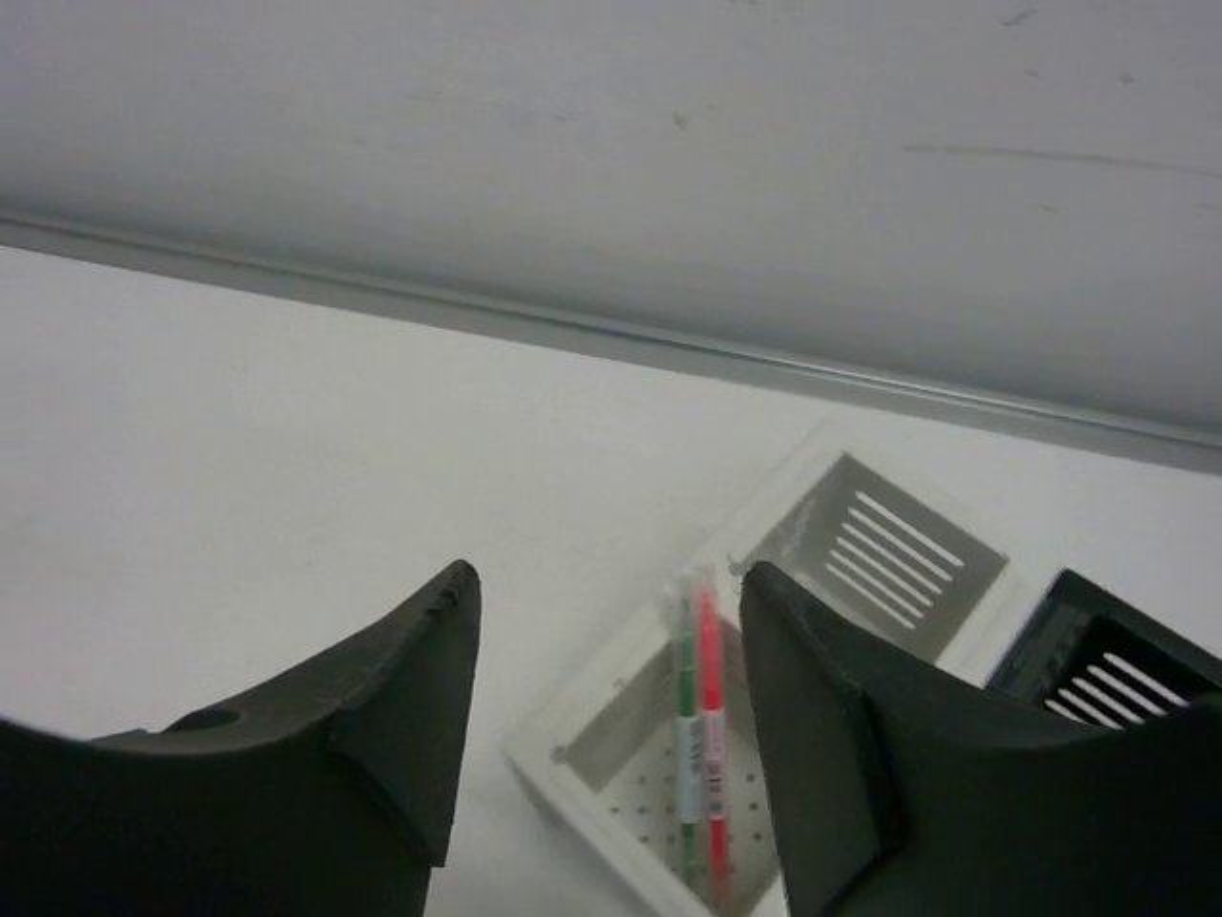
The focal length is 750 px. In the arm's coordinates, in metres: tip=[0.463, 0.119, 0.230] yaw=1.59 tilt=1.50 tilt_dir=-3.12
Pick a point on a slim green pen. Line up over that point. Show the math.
Slim green pen: at (690, 744)
Going straight down, the gripper lands at: (631, 835)
Gap right in the picture ≈ 0.023 m
Gap up in the picture ≈ 0.013 m
Picture right, in the arm's axes = (cos(yaw), sin(yaw)) = (cos(1.59), sin(1.59)) = (-0.019, 1.000)
Picture up, in the arm's axes = (-sin(yaw), cos(yaw)) = (-1.000, -0.019)
Move = gap right × picture right + gap up × picture up = 0.023 × (-0.019, 1.000) + 0.013 × (-1.000, -0.019) = (-0.013, 0.023) m
New position = tip + move = (0.463, 0.119) + (-0.013, 0.023) = (0.450, 0.142) m
Length of the move = √((-0.013)² + 0.023²) = 0.026 m
Lined up before moving (within 0.02 m)? 0.026 ≥ 0.02, so no
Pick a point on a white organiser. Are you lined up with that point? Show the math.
White organiser: at (863, 533)
Going straight down, the gripper lands at: (631, 835)
Gap right in the picture ≈ 0.105 m
Gap up in the picture ≈ 0.105 m
Picture right, in the arm's axes = (cos(yaw), sin(yaw)) = (cos(1.59), sin(1.59)) = (-0.019, 1.000)
Picture up, in the arm's axes = (-sin(yaw), cos(yaw)) = (-1.000, -0.019)
Move = gap right × picture right + gap up × picture up = 0.105 × (-0.019, 1.000) + 0.105 × (-1.000, -0.019) = (-0.107, 0.103) m
New position = tip + move = (0.463, 0.119) + (-0.107, 0.103) = (0.356, 0.222) m
Length of the move = √((-0.107)² + 0.103²) = 0.149 m
Lined up (within 0.02 m)? 0.149 ≥ 0.02, so no
